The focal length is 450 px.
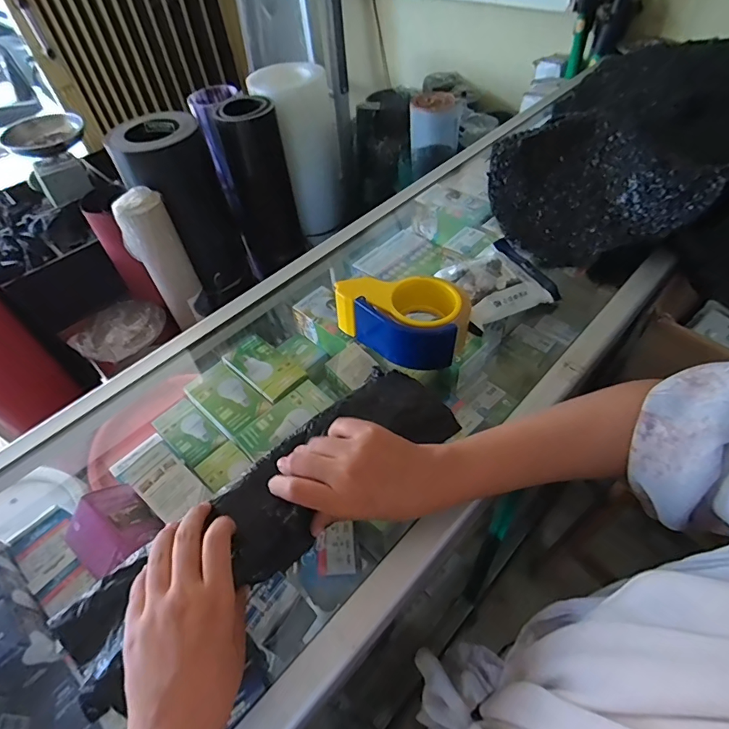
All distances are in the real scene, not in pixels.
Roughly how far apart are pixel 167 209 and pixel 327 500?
1.118 metres

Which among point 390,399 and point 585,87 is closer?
point 390,399

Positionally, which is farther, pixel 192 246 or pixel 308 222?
pixel 308 222

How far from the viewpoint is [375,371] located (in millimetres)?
459

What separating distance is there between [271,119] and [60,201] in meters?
0.928

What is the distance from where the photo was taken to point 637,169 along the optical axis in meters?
0.590

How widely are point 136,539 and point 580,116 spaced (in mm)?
813

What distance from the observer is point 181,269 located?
1.287 meters

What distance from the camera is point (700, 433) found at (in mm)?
305

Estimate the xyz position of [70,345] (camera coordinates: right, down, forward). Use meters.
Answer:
(-0.864, -0.056, 1.328)

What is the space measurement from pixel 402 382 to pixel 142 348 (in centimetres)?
118.7

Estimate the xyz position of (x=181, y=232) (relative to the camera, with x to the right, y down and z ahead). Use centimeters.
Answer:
(-51.0, -36.9, 126.0)

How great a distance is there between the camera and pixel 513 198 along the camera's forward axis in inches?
26.43

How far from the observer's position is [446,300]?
1.645 feet

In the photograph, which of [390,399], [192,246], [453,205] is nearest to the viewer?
[390,399]

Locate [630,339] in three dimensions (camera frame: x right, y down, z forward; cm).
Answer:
(34.9, -3.3, 59.2)

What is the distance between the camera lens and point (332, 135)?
1559mm

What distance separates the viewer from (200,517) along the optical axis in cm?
33.9

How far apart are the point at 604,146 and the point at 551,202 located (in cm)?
11.0

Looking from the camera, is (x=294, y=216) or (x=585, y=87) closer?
(x=585, y=87)

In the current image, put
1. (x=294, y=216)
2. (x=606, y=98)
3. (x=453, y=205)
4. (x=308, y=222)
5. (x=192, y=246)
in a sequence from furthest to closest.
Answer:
(x=308, y=222)
(x=294, y=216)
(x=192, y=246)
(x=606, y=98)
(x=453, y=205)

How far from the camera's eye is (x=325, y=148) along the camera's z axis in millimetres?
1567

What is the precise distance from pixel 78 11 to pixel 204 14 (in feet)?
1.874
